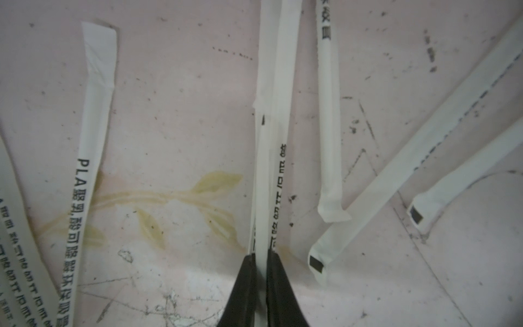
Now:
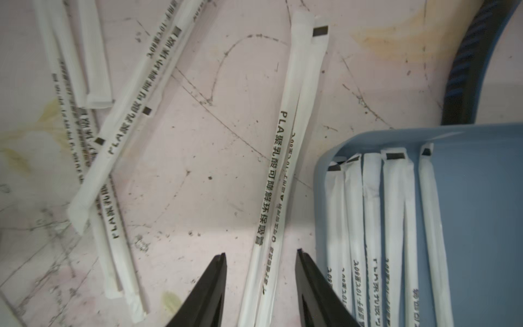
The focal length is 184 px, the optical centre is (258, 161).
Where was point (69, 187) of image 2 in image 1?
[206, 282]
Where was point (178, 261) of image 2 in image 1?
out of view
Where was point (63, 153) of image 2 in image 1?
[211, 240]
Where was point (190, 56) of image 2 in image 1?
[417, 173]
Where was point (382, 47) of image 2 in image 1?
out of view
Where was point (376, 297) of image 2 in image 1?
out of view
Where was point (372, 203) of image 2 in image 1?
out of view
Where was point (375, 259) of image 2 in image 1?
out of view
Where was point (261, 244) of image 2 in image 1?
out of view
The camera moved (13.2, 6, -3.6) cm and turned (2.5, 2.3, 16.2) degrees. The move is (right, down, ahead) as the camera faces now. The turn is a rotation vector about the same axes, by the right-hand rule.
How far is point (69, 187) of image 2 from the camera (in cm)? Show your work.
In image 1: (206, 282)
Lens distortion: small, but non-square pixels can throw off triangulation
Depth ~ 14.2 cm
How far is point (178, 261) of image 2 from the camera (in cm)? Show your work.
In image 1: out of view, so can't triangulate
Depth ~ 14.4 cm
